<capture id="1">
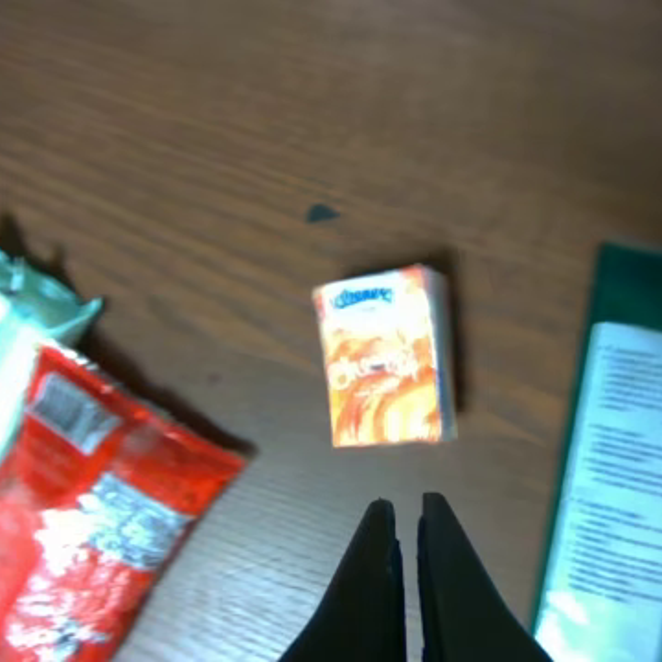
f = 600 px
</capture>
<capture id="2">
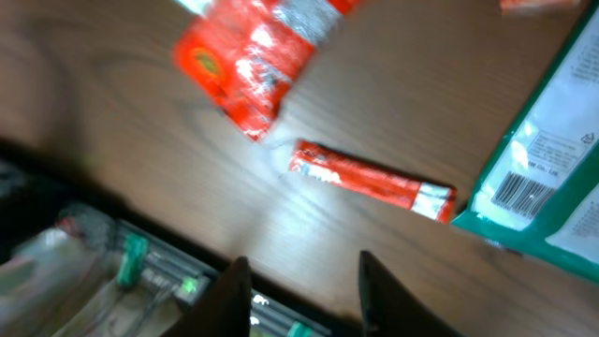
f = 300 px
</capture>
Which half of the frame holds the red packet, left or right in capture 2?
Right.
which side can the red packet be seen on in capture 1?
Left.
